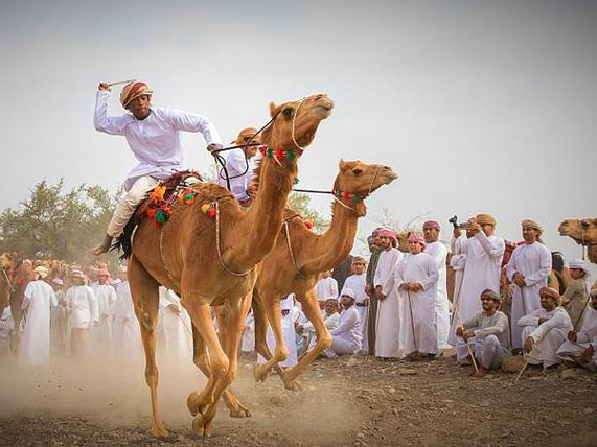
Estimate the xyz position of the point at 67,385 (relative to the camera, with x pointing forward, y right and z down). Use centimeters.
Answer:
(1192, -373, 263)

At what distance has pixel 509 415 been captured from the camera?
7.56 meters

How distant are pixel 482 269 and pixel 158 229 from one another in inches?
295

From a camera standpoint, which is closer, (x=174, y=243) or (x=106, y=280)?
(x=174, y=243)

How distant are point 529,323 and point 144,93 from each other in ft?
22.2

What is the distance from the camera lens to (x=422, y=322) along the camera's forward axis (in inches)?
526

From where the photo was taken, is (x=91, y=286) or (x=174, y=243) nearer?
(x=174, y=243)

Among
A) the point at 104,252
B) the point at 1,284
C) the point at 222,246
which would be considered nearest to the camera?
the point at 222,246

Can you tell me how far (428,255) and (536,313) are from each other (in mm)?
2848

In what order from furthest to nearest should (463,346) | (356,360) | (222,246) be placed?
1. (356,360)
2. (463,346)
3. (222,246)

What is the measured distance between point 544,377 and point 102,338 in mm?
12554

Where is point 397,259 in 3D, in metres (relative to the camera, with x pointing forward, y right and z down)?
(14.28, 1.91, 0.69)

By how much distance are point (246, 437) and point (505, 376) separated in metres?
5.33

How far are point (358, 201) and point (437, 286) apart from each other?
6035 millimetres

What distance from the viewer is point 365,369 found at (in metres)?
13.0

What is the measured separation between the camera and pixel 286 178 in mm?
5863

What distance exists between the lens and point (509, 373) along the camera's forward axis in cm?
1084

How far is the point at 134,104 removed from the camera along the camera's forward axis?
7911 mm

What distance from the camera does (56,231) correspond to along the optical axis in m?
32.2

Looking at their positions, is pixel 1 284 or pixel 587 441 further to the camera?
pixel 1 284

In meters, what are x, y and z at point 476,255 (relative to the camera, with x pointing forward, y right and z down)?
(13.44, 3.21, 0.58)

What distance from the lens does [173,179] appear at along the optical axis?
7.67m

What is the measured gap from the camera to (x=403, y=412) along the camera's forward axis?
785cm
